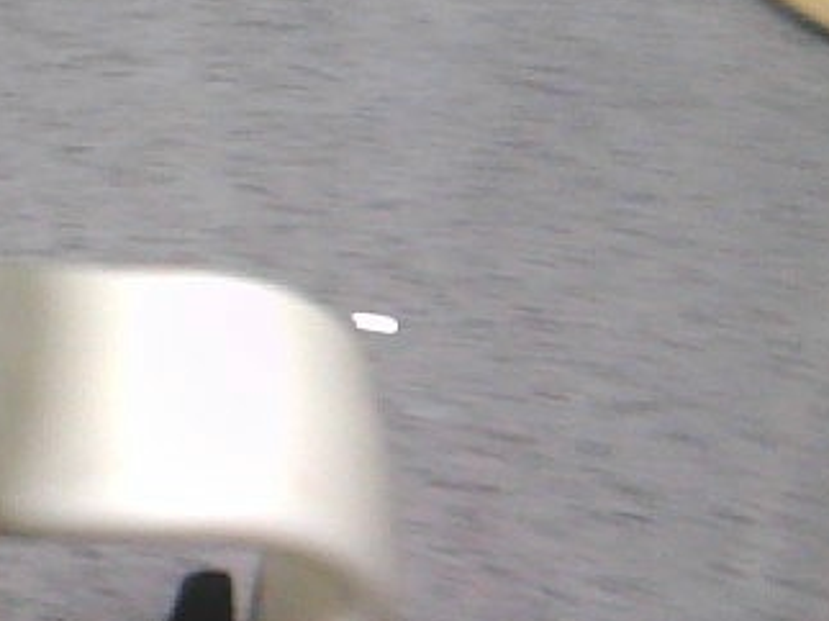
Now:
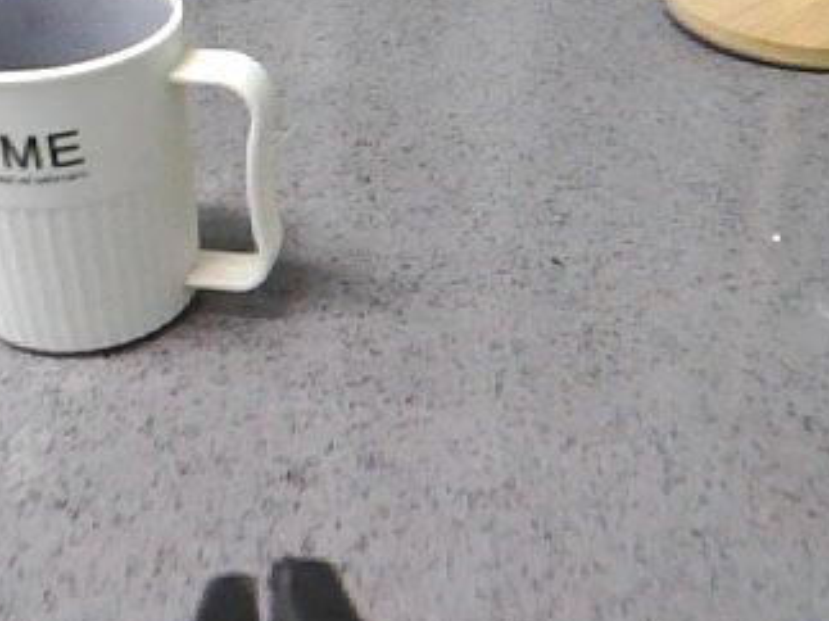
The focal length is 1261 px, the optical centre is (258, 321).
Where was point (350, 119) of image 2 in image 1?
[196, 220]
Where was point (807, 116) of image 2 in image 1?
out of view
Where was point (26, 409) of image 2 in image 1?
out of view
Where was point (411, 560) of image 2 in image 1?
out of view
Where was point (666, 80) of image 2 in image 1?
[748, 109]
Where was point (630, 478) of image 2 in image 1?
out of view
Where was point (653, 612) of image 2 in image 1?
out of view
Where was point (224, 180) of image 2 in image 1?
out of view
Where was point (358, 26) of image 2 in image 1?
out of view
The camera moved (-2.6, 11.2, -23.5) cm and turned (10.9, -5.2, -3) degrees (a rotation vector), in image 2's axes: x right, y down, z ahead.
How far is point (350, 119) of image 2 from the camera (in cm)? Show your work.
In image 1: (196, 220)
Lens distortion: small
With the camera's turn undone = (196, 220) rotated by (-10.9, 5.2, 3) degrees = (310, 461)
Parallax in y = 461 - 119 = 342 px
Pixels from centre = 461 - 321 = 140 px
Depth = (focal length · move down - pixels from centre · move ahead) / parallax = (1261 · 11.2 - 140 · (-23.5)) / 342 = (14123.2 - (-3290)) / 342 = 17413.2 / 342 = 50.9 cm
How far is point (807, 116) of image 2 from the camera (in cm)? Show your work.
In image 1: out of view, so can't triangulate
Depth by eye ≈ 49.3 cm
